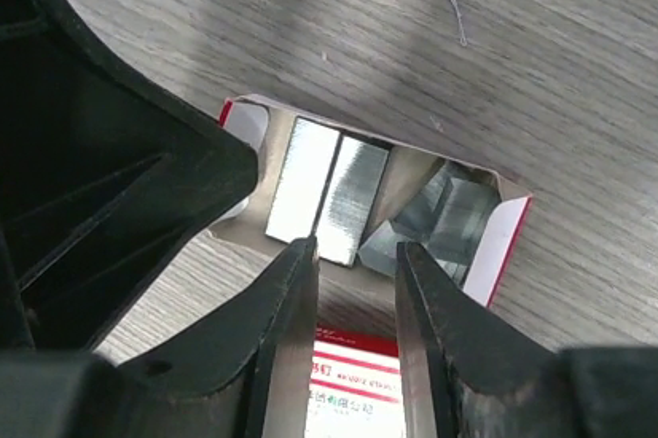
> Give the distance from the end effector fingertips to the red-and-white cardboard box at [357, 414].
around 0.054 m
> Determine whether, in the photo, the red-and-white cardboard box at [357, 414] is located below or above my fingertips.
below
